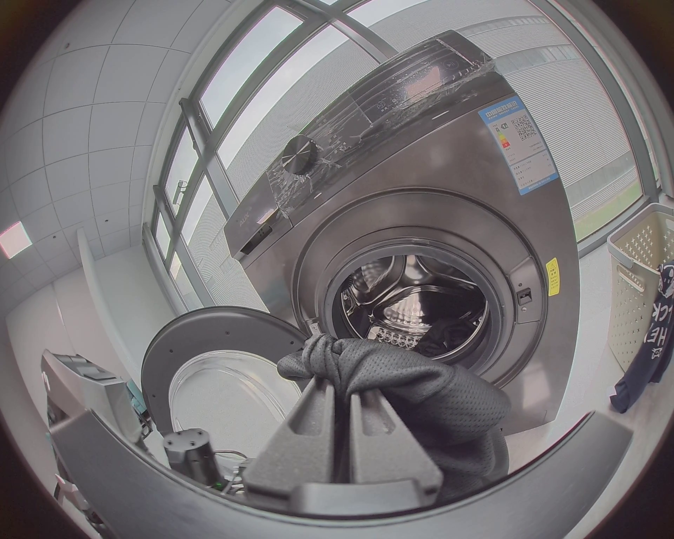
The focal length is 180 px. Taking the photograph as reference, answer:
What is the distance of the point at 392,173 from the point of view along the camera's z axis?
20.8 centimetres

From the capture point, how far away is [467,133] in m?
0.15

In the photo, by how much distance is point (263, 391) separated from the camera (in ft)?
0.89

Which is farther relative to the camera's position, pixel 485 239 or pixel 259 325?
pixel 259 325

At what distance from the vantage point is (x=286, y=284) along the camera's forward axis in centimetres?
36.7

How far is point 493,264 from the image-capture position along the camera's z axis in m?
0.20

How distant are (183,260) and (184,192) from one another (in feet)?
3.24

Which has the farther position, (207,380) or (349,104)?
(207,380)

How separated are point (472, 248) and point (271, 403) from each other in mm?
393

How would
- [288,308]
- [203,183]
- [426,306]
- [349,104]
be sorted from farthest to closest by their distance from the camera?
[203,183] → [426,306] → [288,308] → [349,104]

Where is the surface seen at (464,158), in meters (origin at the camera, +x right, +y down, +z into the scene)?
(0.147, -0.129, 0.165)

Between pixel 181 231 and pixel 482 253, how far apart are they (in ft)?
10.13

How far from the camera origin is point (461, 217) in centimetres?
19.8

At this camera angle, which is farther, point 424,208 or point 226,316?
point 226,316

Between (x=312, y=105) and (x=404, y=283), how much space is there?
117.6 cm

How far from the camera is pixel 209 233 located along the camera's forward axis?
1692 millimetres

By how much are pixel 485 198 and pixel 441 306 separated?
45.3cm

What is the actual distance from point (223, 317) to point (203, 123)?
2059 millimetres

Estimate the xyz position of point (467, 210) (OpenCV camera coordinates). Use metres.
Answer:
(0.159, -0.073, 0.190)

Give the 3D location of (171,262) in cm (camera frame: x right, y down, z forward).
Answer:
(-293.2, -12.6, 252.3)

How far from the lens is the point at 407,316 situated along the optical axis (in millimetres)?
613

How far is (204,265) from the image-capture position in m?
2.00

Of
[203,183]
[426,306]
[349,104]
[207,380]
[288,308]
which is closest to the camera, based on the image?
[349,104]
